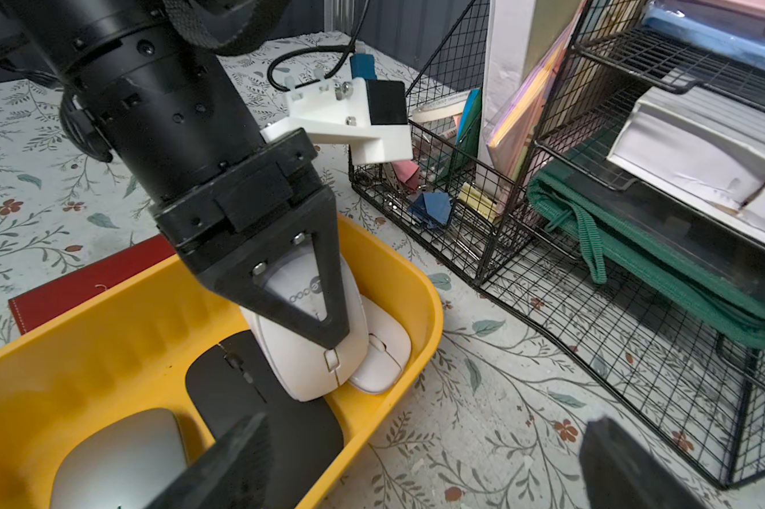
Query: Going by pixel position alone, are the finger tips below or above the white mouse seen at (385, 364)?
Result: Below.
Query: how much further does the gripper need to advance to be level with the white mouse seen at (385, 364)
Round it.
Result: 13 cm.
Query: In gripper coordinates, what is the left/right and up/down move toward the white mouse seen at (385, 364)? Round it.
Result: Left: 3 cm and down: 11 cm.
